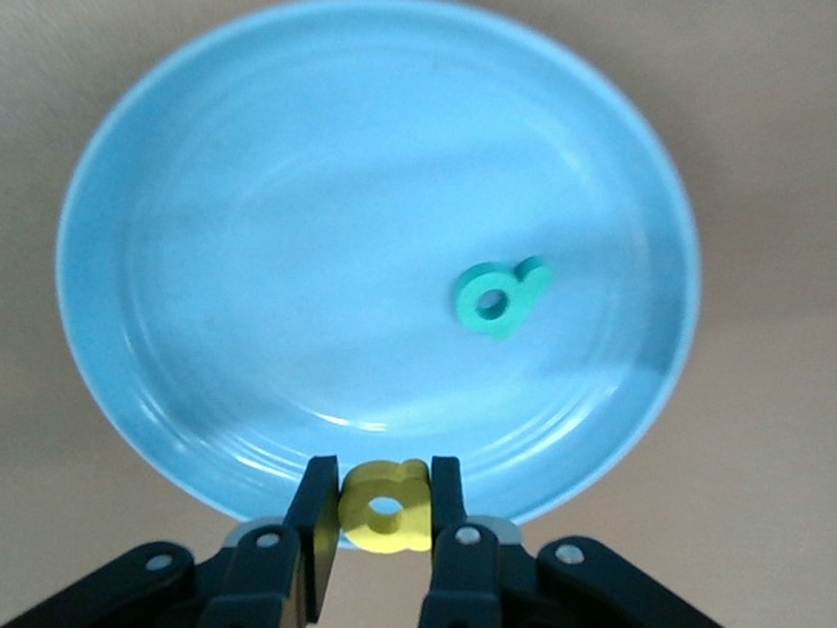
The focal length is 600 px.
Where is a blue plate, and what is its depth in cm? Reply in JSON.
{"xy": [282, 205], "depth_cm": 18.9}
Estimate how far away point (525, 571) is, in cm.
11.3
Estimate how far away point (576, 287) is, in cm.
20.3
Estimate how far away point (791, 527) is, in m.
0.266
